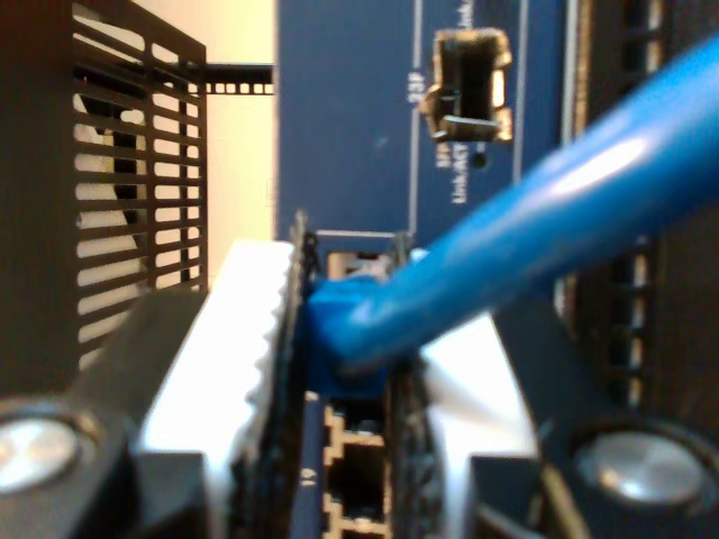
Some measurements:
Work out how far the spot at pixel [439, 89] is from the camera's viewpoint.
Approx. 4.5 inches.

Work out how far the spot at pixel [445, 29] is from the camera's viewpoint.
Approx. 4.4 inches.

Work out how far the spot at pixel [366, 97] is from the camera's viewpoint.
Approx. 4.5 inches.

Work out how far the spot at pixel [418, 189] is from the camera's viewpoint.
Approx. 4.6 inches.

